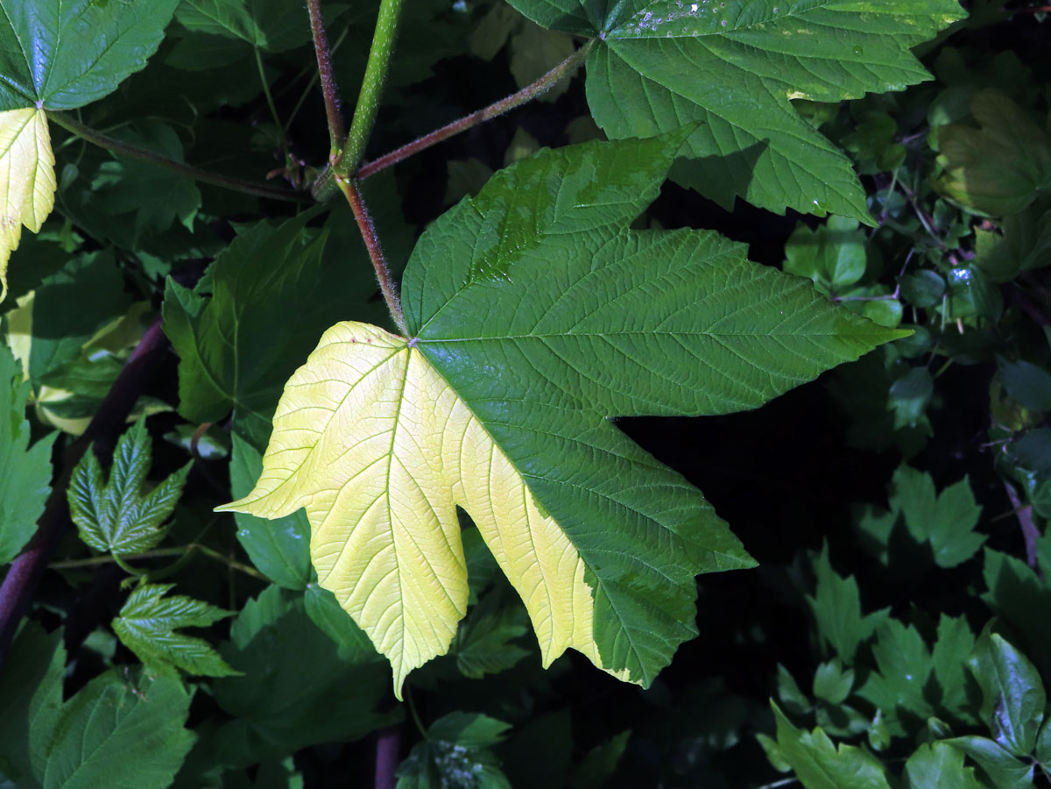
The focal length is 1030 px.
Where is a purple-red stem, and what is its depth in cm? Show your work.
Location: (477, 115)
Edge pixels: (357, 175), (588, 49)
Span in pixels = √((588 - 357)² + (175 - 49)²) = 263 px
True span ≈ 5.7 cm
Depth = focal length · true span / span in pixels = 1030 · 5.7 / 263 = 22.3 cm
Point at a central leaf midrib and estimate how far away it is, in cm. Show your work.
Location: (559, 524)
Edge pixels: (417, 347), (645, 678)
Span in pixels = √((645 - 417)² + (678 - 347)²) = 402 px
True span ≈ 8.2 cm
Depth = focal length · true span / span in pixels = 1030 · 8.2 / 402 = 21.0 cm
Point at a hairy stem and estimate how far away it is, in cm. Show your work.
Location: (172, 162)
Edge pixels: (47, 116), (306, 200)
Span in pixels = √((306 - 47)² + (200 - 116)²) = 272 px
True span ≈ 6.2 cm
Depth = focal length · true span / span in pixels = 1030 · 6.2 / 272 = 23.5 cm
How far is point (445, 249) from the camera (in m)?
0.207
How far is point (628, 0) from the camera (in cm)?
21.9
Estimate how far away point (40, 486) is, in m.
0.268
